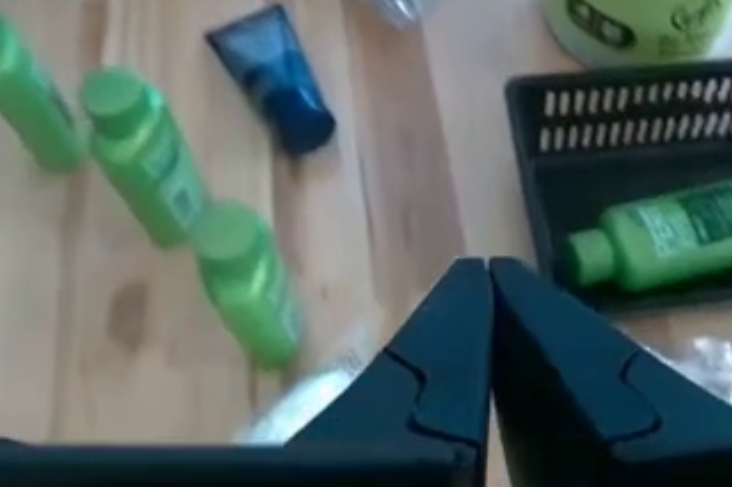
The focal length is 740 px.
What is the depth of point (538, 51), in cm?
40.5
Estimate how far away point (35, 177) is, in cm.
36.0
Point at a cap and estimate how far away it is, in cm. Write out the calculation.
Pixel: (225, 234)
Opposite edges: (191, 238), (264, 238)
Span in the image = 264 - 191 = 73 px
Physical span ≈ 2.3 cm
Distance from the camera = focal length · physical span / span in the image = 740 · 2.3 / 73 = 23.3 cm
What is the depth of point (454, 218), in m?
0.35
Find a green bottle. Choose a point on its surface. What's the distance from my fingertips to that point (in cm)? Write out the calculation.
Where the fingertips would meet: pixel (498, 282), depth ≈ 10.9 cm
Green bottle: pixel (714, 227), depth ≈ 31.5 cm
Ahead = object depth - fingertip depth = 31.5 - 10.9 = 20.6 cm
Right of the fingertips ≈ 11.2 cm
Down from the fingertips ≈ 1.2 cm
Straight-line distance = √(ahead² + right² + down²) = √(20.6² + 11.2² + 1.2²) = 23.5 cm
